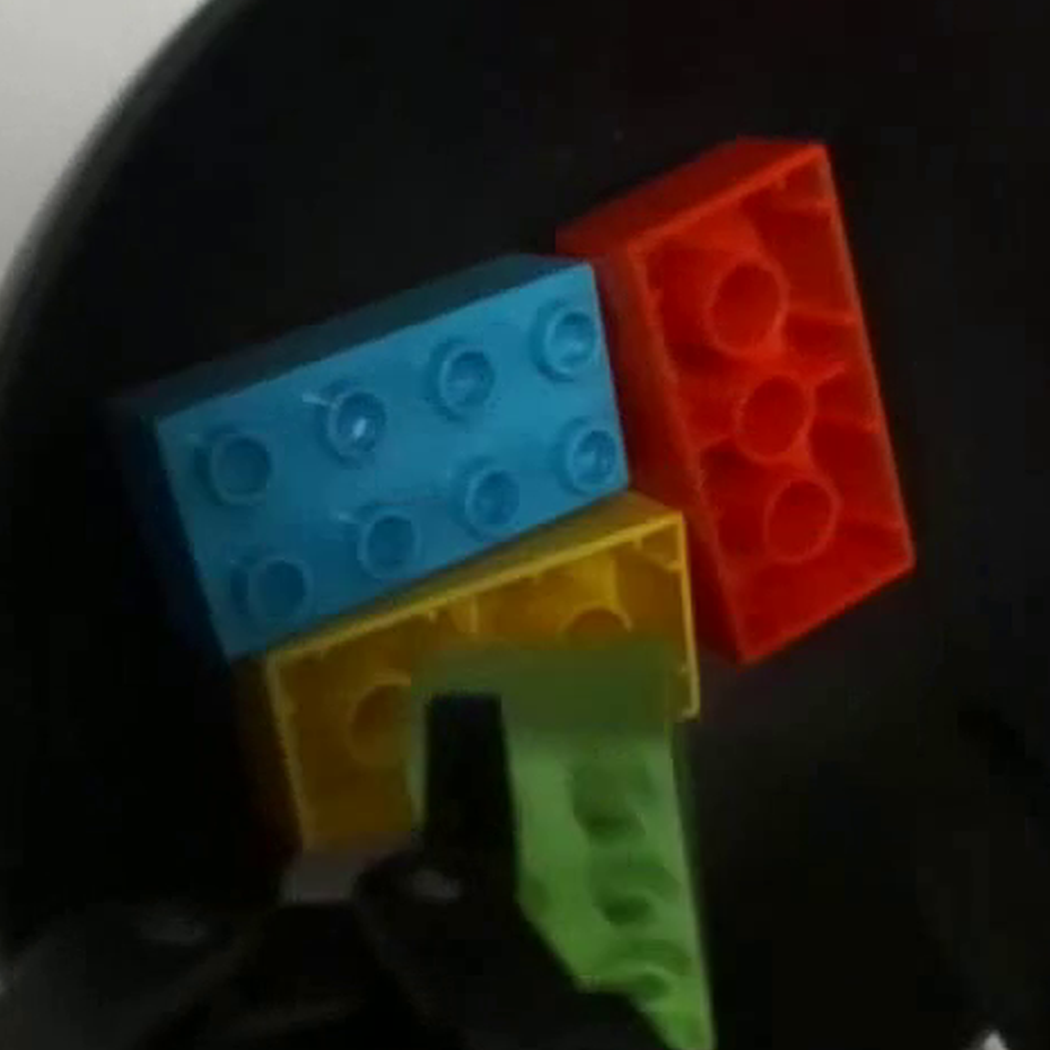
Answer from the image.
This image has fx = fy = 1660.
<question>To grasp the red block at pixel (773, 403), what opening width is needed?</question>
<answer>3.1 cm</answer>
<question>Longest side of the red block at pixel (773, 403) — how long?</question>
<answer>5.8 cm</answer>
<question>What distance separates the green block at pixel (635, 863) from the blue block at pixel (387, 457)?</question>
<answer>5.1 cm</answer>
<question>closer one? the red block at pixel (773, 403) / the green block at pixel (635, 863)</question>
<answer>the green block</answer>
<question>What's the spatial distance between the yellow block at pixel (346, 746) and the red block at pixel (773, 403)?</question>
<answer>6.7 cm</answer>
